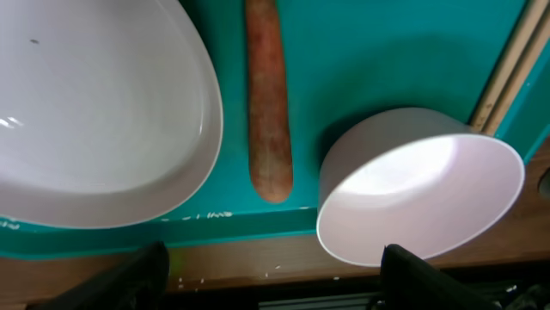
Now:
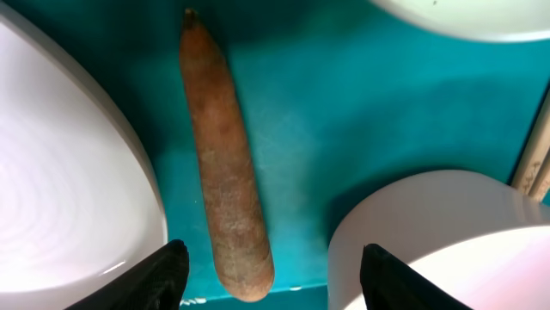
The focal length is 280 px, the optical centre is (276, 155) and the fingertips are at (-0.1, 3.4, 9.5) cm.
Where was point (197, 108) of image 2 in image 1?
[255, 40]
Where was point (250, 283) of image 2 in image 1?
[277, 183]
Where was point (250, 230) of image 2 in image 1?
[282, 139]
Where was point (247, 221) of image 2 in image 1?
[280, 132]
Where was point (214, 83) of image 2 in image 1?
[269, 22]
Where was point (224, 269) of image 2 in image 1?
[259, 171]
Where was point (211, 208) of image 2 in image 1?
[256, 120]
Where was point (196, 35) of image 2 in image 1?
out of view
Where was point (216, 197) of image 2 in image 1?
[261, 111]
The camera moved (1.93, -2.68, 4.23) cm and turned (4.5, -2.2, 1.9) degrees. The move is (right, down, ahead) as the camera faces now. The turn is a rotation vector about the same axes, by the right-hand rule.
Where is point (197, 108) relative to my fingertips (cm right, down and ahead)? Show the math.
Match in image 1: (255, 40)
Lens distortion: small
With the camera's turn undone = (255, 40) rotated by (-4.5, 2.2, -1.9) degrees = (263, 66)
Disparity in x = 263 − 197 = 66 px
Pixels from centre = 263 − 276 = -13 px
Depth = (focal length × move right − pixels from centre × move ahead) / disparity = (280 × 1.93 − (-13) × 4.23) / 66 = (540.4 − (-54.99)) / 66 = 595.39 / 66 = 9.0 cm
Right of the camera = (x − centre x) × depth / focal length = (197 − 276) × 9.0 / 280 = -2.5 cm
Down from the camera = (y − centre y) × depth / focal length = (108 − 155) × 9.0 / 280 = -1.5 cm
Offset = (right, down, depth) − fingertips = (-2.5, -1.5, 9.0) − (-0.1, 3.4, 9.5) = (-2.4, -4.9, -0.5) cm
Between the fingers? no
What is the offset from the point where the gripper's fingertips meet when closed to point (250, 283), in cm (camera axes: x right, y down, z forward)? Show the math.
Match in image 1: (277, 183)
Lens distortion: small
With the camera's turn undone = (277, 183) rotated by (-4.5, 2.2, -1.9) degrees = (289, 205)
Disparity in y = 205 − 283 = -78 px
Pixels from centre = 205 − 155 = 50 px
Depth = (focal length × move down − pixels from centre × move ahead) / disparity = (280 × (-2.68) − 50 × 4.23) / (-78) = (-750.4 − 211.5) / (-78) = -961.9 / (-78) = 12.3 cm
Right of the camera = (x − centre x) × depth / focal length = (250 − 276) × 12.3 / 280 = -1.1 cm
Down from the camera = (y − centre y) × depth / focal length = (283 − 155) × 12.3 / 280 = 5.6 cm
Offset = (right, down, depth) − fingertips = (-1.1, 5.6, 12.3) − (-0.1, 3.4, 9.5) = (-1.0, 2.2, 2.8) cm
Between the fingers? no
